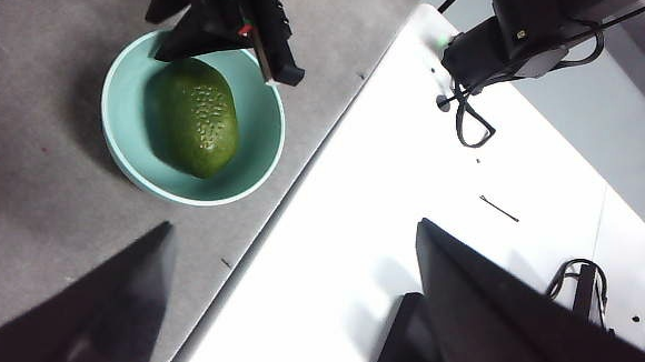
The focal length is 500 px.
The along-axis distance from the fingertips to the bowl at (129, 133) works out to 21 cm.
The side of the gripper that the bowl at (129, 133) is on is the left.
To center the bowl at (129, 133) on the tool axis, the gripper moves 12 cm left and 6 cm down.
